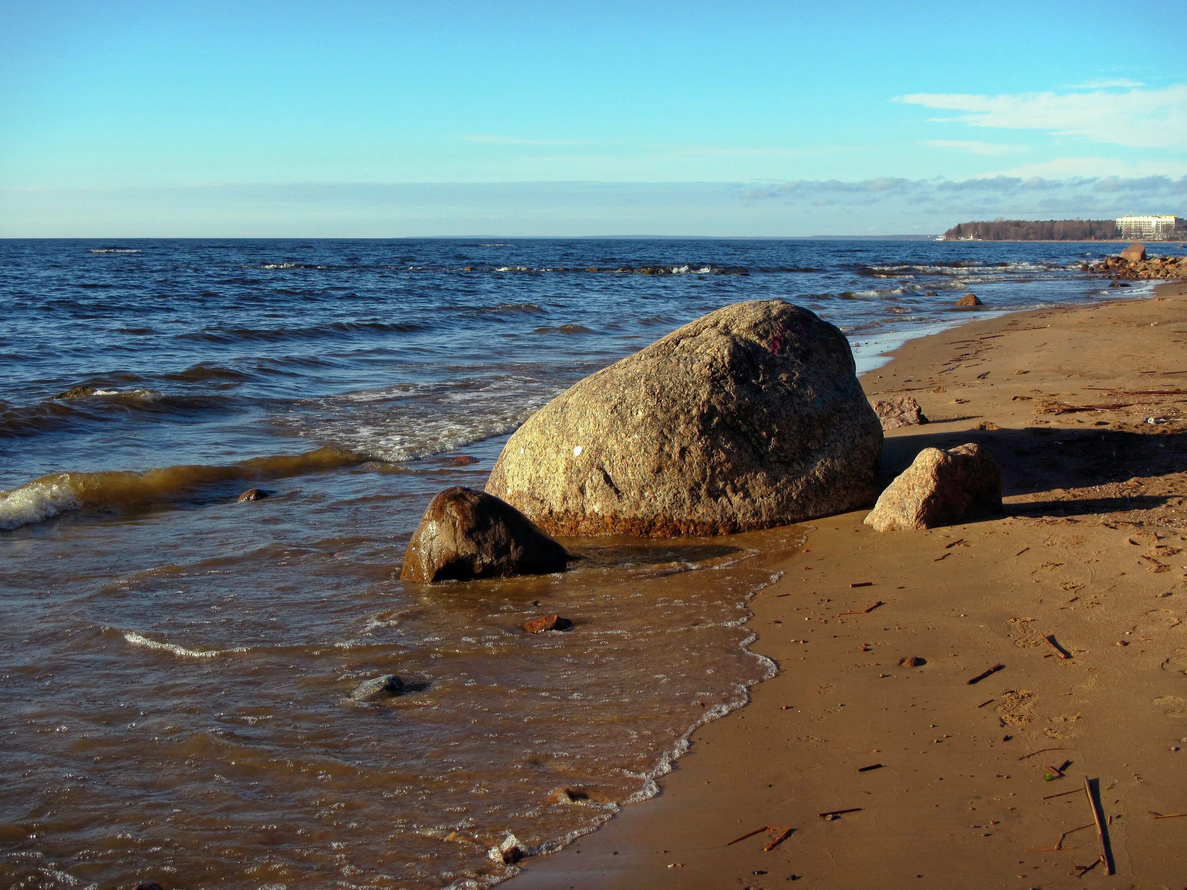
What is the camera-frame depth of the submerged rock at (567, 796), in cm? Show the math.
Opposite edges: (549, 797), (590, 797)
Actual span parallel to the image plane: about 14.5 cm
Apparent span = 590 - 549 = 41 px
Focal length: about 870 px
Distance from the camera = focal length * actual span / apparent span = 870 * 14.5 / 41 = 307.7 cm
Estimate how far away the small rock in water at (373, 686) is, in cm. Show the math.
Opposite edges: (349, 696), (404, 683)
Actual span parallel to the image plane: about 25.2 cm
Apparent span = sqrt((404 - 349)^2 + (696 - 683)^2) = 57 px
Distance from the camera = focal length * actual span / apparent span = 870 * 25.2 / 57 = 384.6 cm
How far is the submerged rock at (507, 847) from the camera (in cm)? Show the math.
Opposite edges: (491, 860), (517, 837)
Actual span parallel to the image plane: about 11.0 cm
Apparent span = sqrt((517 - 491)^2 + (860 - 837)^2) = 35 px
Distance from the camera = focal length * actual span / apparent span = 870 * 11.0 / 35 = 273.4 cm
